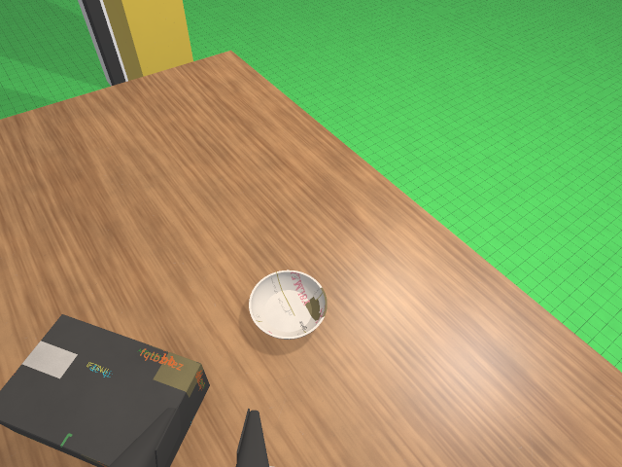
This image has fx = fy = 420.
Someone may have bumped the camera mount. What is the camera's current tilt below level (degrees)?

50°.

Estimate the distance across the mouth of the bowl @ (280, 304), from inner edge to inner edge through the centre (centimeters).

8.3 centimeters.

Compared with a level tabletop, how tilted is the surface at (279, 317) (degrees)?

0°.

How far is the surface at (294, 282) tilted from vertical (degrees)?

44°.

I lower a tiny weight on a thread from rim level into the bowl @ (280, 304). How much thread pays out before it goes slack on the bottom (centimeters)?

1.8 centimeters.

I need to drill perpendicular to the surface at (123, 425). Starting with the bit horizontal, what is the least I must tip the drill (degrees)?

90°.

